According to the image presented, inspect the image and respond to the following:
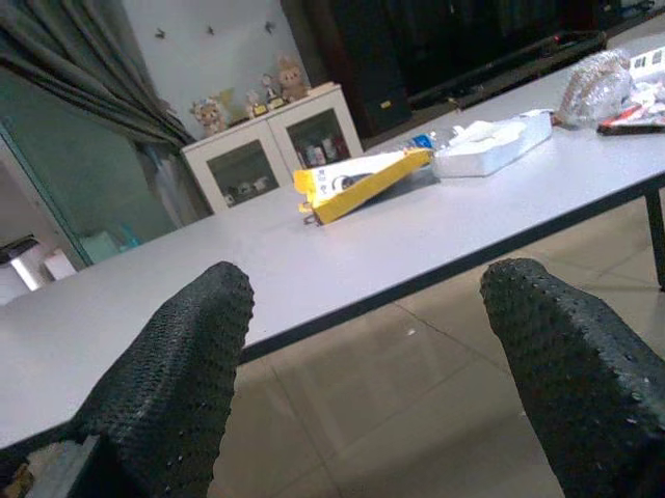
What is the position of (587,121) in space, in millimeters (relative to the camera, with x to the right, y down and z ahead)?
(327, -166, 551)

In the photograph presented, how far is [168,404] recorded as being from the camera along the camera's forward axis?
0.199 feet

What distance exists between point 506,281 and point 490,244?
28.7cm

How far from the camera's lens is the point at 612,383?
60 mm

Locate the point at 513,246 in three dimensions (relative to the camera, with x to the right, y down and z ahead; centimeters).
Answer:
(15.2, -0.2, 36.5)

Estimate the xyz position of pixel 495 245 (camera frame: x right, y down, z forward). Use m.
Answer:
(0.135, -0.002, 0.363)

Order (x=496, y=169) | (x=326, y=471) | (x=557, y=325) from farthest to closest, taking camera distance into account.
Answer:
(x=326, y=471), (x=496, y=169), (x=557, y=325)

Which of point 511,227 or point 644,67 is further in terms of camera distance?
point 644,67

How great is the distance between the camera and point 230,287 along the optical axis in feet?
0.298

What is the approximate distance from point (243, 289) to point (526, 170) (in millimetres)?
477

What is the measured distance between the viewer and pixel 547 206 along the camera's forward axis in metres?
0.389

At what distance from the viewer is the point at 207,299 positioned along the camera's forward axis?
7.9 centimetres

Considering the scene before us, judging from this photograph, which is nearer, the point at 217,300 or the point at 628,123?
the point at 217,300

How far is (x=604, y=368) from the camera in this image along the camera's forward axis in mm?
61

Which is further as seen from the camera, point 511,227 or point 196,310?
point 511,227

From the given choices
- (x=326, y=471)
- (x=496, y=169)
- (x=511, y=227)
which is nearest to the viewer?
(x=511, y=227)

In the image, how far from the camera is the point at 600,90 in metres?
0.547

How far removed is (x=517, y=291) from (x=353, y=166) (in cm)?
56.3

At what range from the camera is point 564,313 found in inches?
2.80

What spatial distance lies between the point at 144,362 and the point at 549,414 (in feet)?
0.226

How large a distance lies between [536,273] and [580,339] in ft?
0.071

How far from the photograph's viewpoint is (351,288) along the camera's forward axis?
38.4 centimetres
